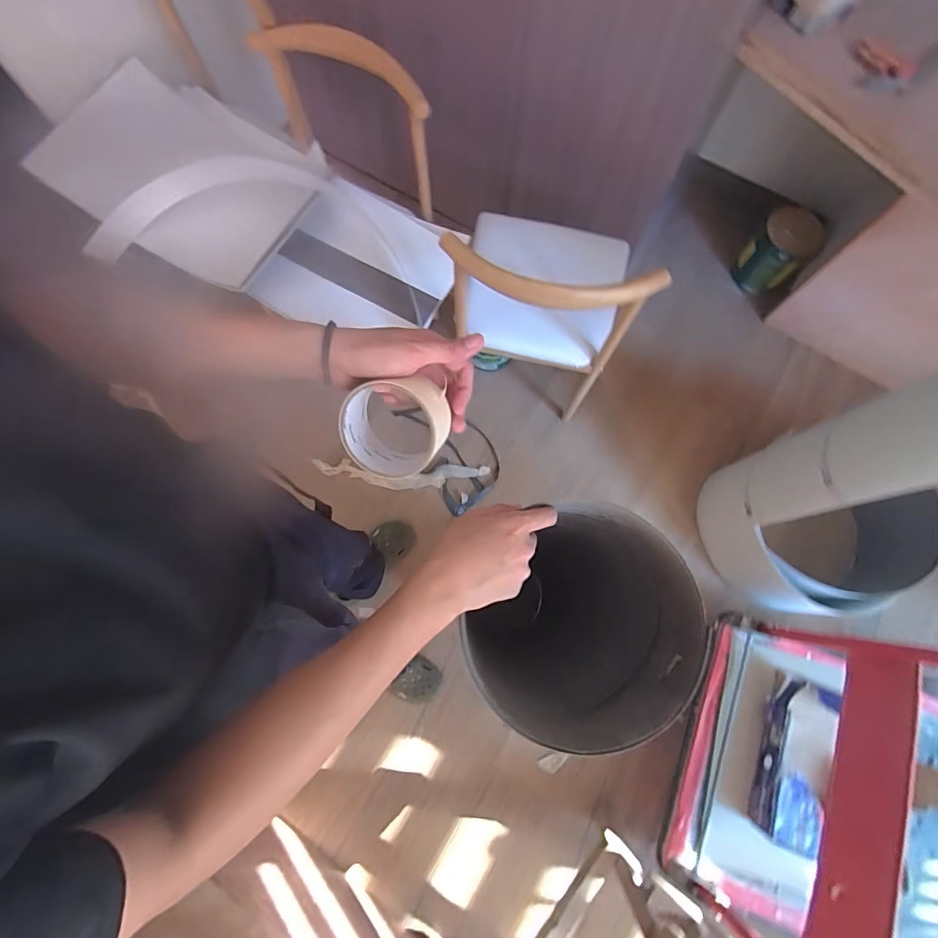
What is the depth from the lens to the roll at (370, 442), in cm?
40.9
